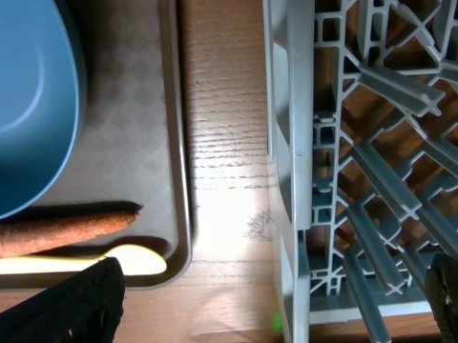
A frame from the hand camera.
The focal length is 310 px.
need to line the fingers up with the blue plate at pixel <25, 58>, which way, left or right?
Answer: Left
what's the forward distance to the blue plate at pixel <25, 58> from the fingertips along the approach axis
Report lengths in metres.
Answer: 0.128 m
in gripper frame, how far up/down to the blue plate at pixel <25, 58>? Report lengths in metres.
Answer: Up by 0.055 m
